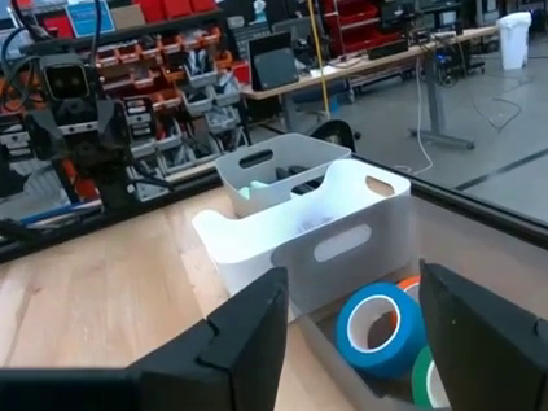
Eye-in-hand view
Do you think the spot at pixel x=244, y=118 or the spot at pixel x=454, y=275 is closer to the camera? spot at pixel x=454, y=275
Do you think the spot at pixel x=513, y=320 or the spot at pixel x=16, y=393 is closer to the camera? spot at pixel x=16, y=393
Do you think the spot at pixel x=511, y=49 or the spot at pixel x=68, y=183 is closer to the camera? spot at pixel x=68, y=183
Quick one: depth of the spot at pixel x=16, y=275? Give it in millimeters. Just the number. 633
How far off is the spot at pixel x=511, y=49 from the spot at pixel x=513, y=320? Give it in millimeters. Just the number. 5126
